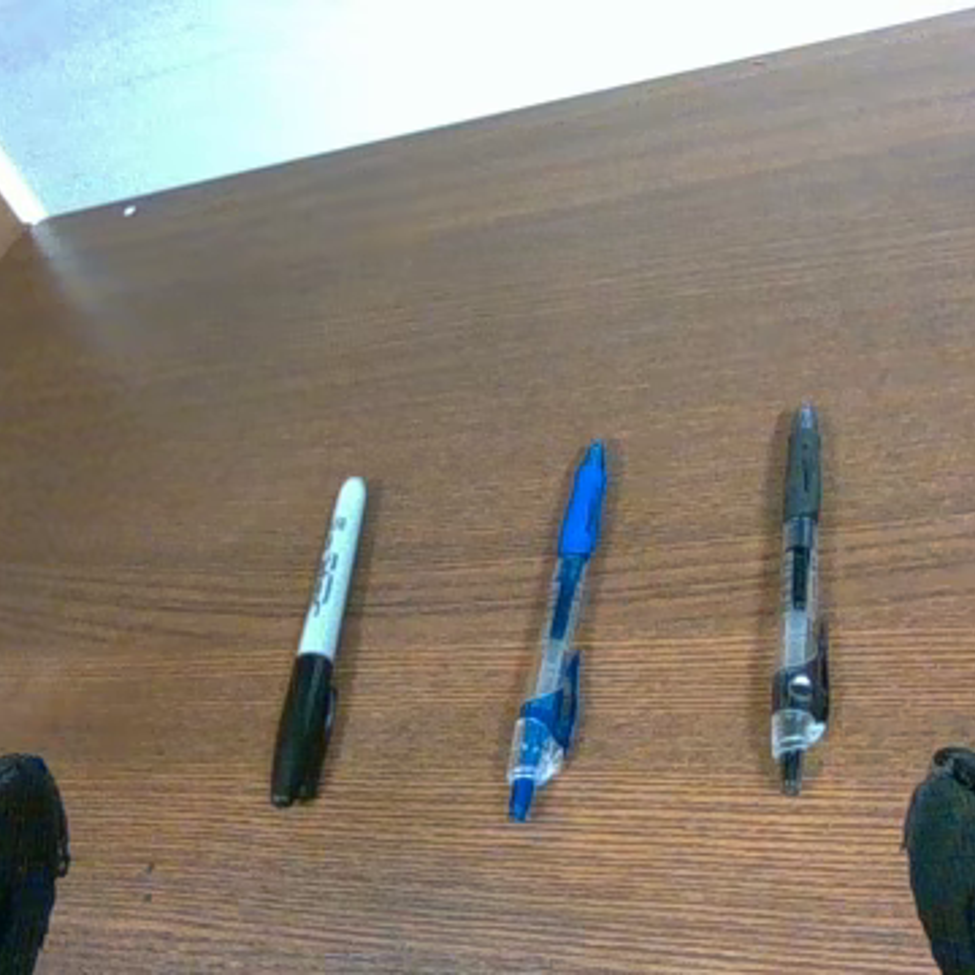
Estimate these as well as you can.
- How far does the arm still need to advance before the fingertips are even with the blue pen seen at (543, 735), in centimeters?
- Looks like 12.1 centimeters.
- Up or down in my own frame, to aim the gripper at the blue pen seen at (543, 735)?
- Go down.
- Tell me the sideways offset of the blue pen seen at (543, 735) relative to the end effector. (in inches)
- 0.5 inches to the right, more or less.
